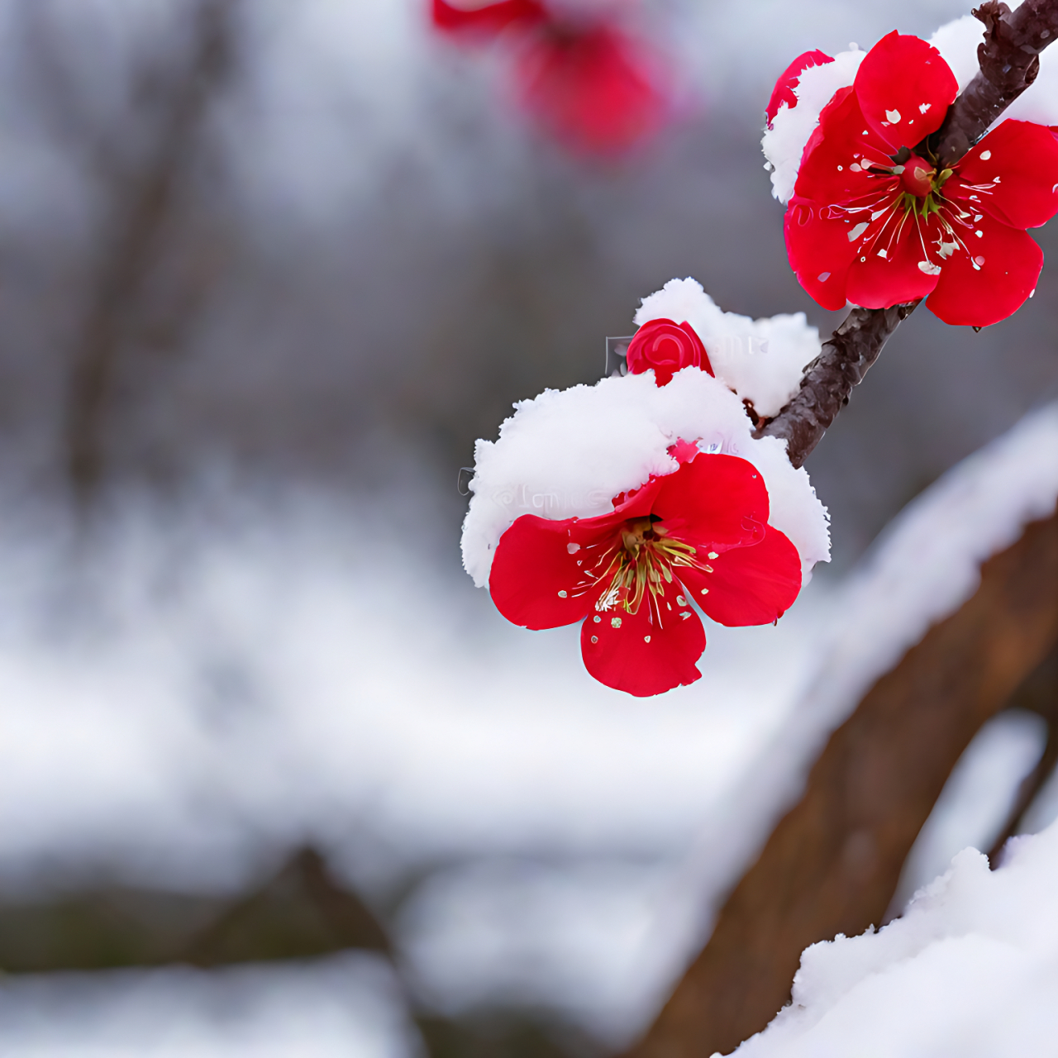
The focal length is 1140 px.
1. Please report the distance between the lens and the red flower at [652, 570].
Roughly 102 mm
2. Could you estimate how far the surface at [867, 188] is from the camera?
Roughly 100 mm
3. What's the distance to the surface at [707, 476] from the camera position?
Roughly 89 mm
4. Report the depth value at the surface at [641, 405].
Roughly 96 mm
